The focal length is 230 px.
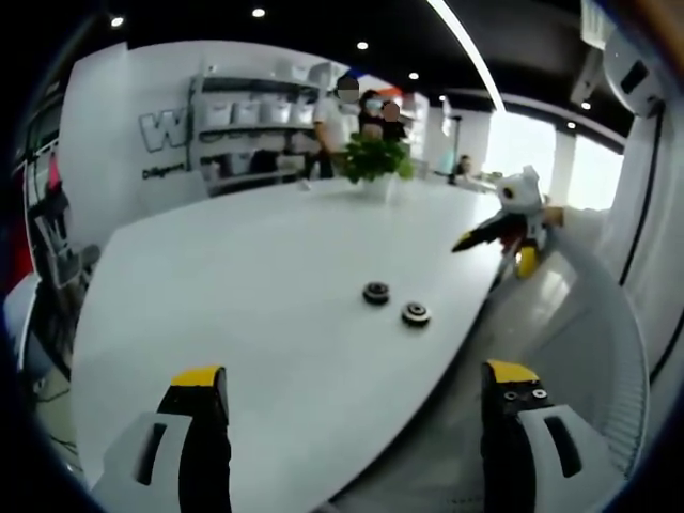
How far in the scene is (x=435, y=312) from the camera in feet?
1.096

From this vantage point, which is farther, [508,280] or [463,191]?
[463,191]

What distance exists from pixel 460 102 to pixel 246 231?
5701mm

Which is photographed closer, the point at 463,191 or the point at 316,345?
the point at 316,345

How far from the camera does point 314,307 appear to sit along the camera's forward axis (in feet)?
1.092

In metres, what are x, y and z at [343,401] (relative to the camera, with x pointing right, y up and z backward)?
(-0.006, -0.142, -0.202)

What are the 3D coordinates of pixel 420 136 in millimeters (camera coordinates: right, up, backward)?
(1538, 2722, -4182)

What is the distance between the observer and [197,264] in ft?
1.368

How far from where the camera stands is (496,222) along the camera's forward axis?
1.126 ft

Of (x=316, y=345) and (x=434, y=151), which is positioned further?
(x=434, y=151)

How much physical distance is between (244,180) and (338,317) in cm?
223.8

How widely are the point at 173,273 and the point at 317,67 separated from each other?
9.576ft

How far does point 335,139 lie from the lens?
1581 mm

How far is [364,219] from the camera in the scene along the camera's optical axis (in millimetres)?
729

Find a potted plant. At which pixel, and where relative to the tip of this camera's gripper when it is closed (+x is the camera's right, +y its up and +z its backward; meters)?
[374, 160], offset (0.102, 0.482, -0.759)

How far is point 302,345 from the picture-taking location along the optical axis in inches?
10.47

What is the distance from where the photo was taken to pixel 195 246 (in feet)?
1.631

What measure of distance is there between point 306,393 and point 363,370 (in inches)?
2.81
